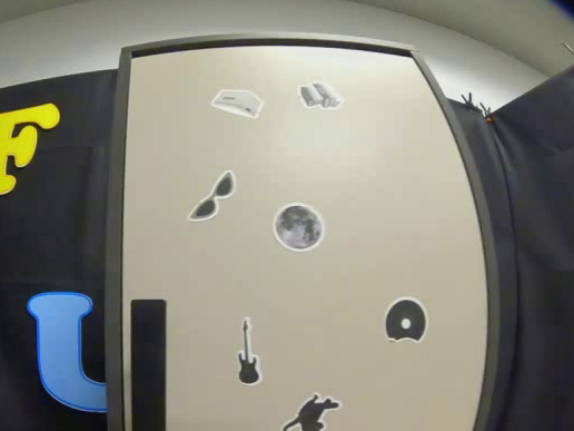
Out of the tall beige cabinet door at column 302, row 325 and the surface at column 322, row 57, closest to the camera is the tall beige cabinet door at column 302, row 325.
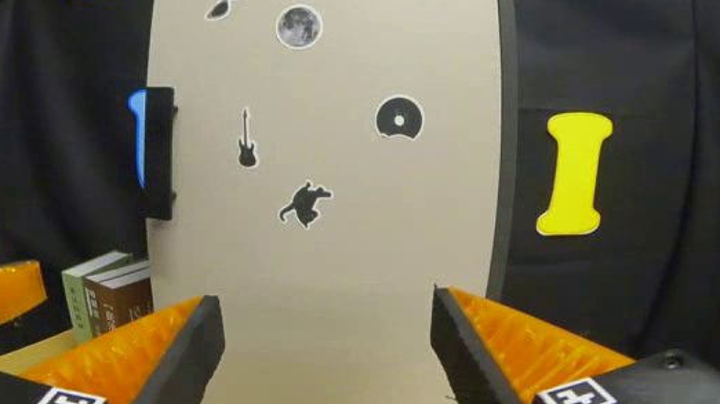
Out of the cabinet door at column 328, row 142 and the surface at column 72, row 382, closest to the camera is the surface at column 72, row 382.
